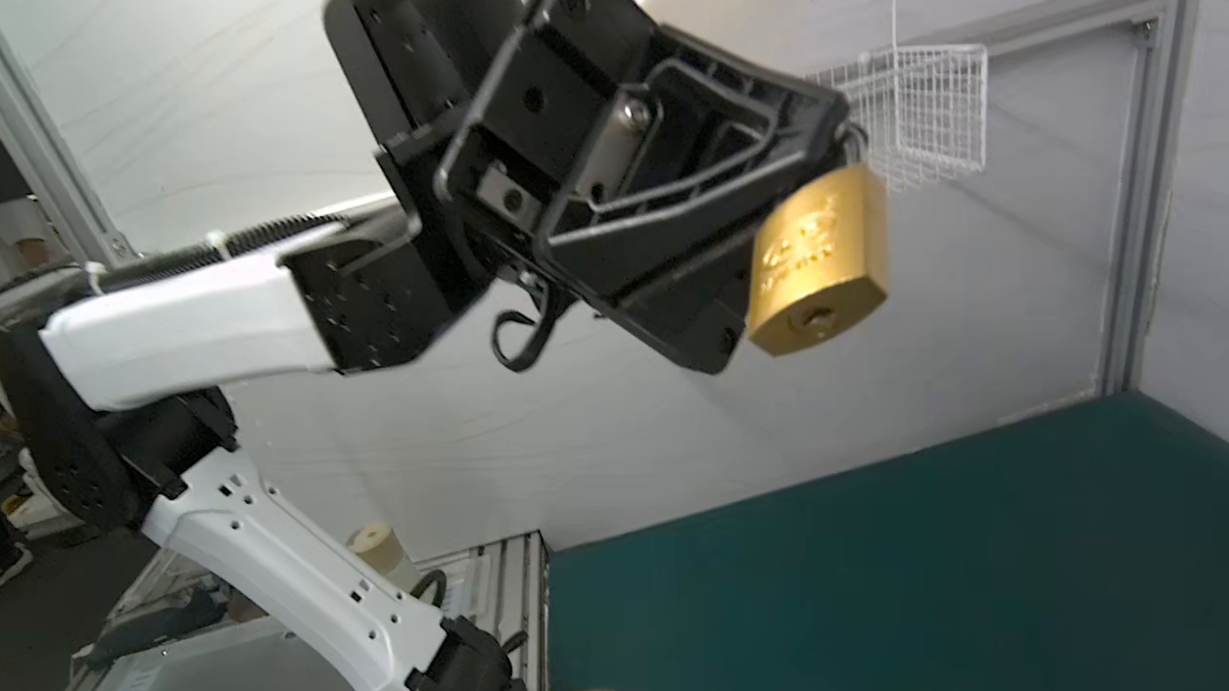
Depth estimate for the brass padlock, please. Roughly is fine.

11 cm, roughly.

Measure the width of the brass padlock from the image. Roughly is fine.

I'd say 2 cm.

